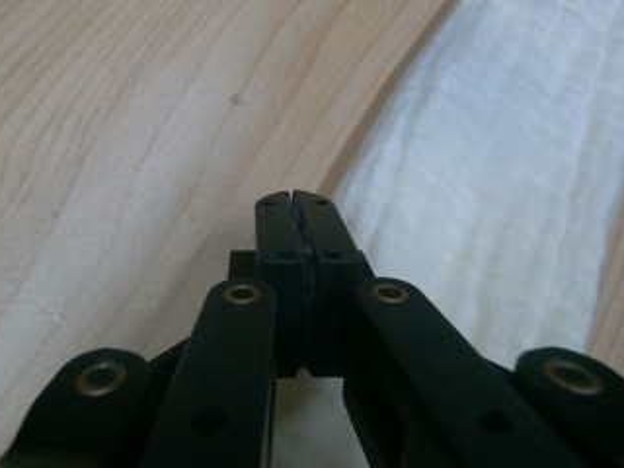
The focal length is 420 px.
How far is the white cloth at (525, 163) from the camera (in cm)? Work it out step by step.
True size: about 8.0 cm
Opposite edges: (381, 117), (620, 193)
Size in pixels = sqrt((620 - 381)^2 + (193 - 117)^2) = 251 px
Depth = focal length * true size / size in pixels = 420 * 8.0 / 251 = 13.4 cm
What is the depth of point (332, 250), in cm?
8.2
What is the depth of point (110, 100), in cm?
12.8
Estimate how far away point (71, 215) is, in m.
0.116
